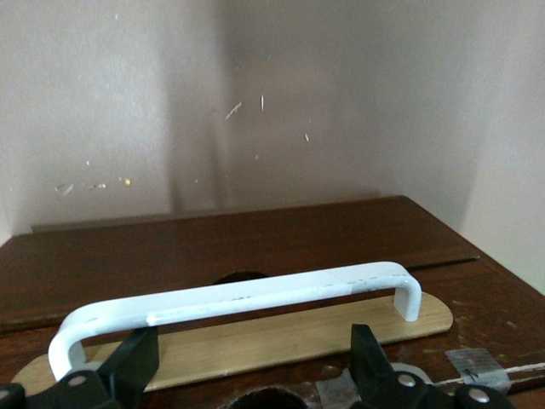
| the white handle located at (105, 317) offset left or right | Left by 2.3 inches |
